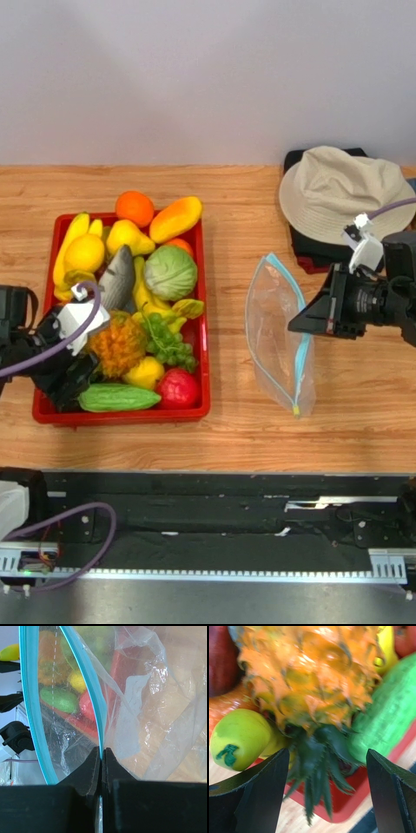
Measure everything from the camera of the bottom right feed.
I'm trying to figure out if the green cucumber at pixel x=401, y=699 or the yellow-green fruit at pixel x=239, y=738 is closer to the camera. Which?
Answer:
The yellow-green fruit.
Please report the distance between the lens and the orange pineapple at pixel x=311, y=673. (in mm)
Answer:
About 102 millimeters.
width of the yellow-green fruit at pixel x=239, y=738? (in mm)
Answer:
About 40 millimeters.
